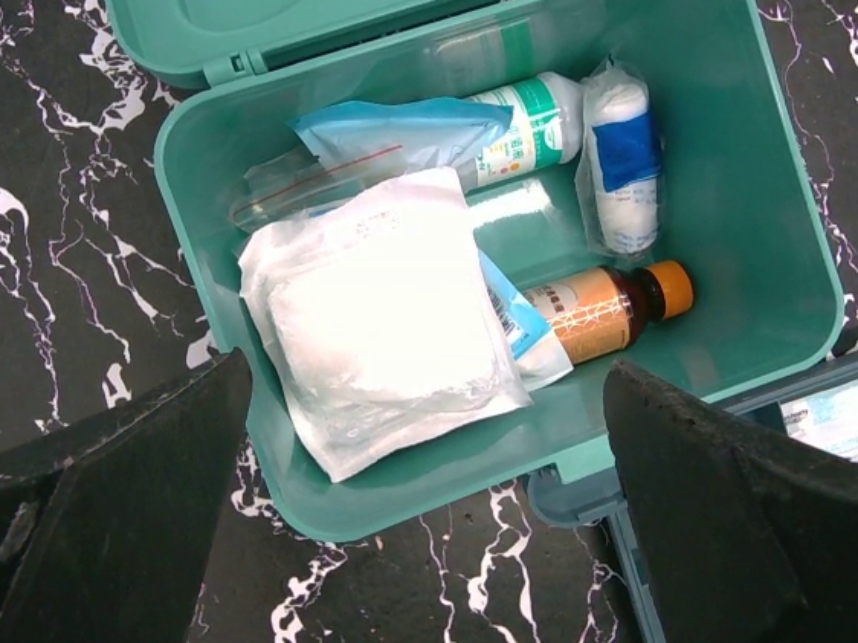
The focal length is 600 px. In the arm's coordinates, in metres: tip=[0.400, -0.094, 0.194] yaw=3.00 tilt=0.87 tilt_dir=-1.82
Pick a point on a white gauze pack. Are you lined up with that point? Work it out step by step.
White gauze pack: at (365, 294)
Spot straight below the gripper: (400, 337)
Gap right in the image ~ -0.013 m
Gap up in the image ~ 0.016 m
Image right, in the arm's axes = (cos(yaw), sin(yaw)) = (cos(3.00), sin(3.00)) = (-0.990, 0.141)
Image up, in the arm's axes = (-sin(yaw), cos(yaw)) = (-0.141, -0.990)
Move = gap right * image right + gap up * image up = -0.013 * (-0.990, 0.141) + 0.016 * (-0.141, -0.990) = (0.011, -0.018) m
New position = tip + move = (0.400, -0.094) + (0.011, -0.018) = (0.411, -0.112) m
Distance to move = sqrt(0.011**2 + (-0.018)**2) = 0.021 m
Lined up (within 0.02 m)? 0.021 >= 0.02, so no
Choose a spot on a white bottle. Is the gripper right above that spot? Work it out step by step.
White bottle: at (544, 136)
Spot straight below the gripper: (400, 337)
Gap right in the image ~ 0.072 m
Gap up in the image ~ 0.091 m
Image right, in the arm's axes = (cos(yaw), sin(yaw)) = (cos(3.00), sin(3.00)) = (-0.990, 0.141)
Image up, in the arm's axes = (-sin(yaw), cos(yaw)) = (-0.141, -0.990)
Move = gap right * image right + gap up * image up = 0.072 * (-0.990, 0.141) + 0.091 * (-0.141, -0.990) = (-0.084, -0.080) m
New position = tip + move = (0.400, -0.094) + (-0.084, -0.080) = (0.316, -0.174) m
Distance to move = sqrt((-0.084)**2 + (-0.080)**2) = 0.116 m
Lined up (within 0.02 m)? 0.116 >= 0.02, so no
